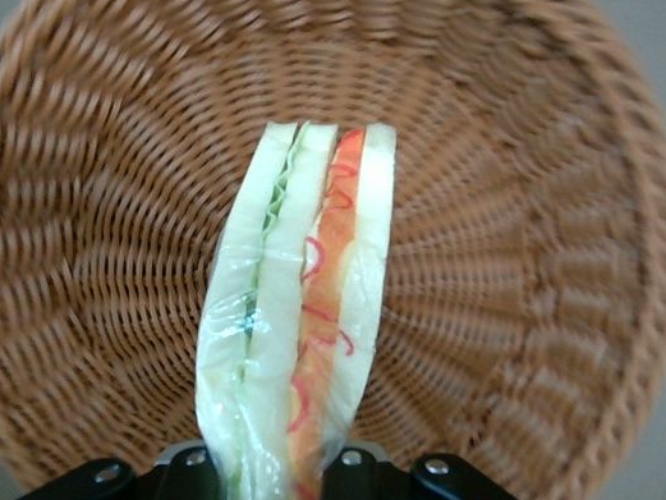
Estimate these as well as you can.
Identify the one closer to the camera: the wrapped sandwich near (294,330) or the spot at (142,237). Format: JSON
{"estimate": "wrapped sandwich near (294,330)"}
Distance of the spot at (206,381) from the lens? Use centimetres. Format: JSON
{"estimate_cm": 12.0}
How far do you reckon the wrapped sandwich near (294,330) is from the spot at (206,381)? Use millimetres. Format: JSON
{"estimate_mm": 25}
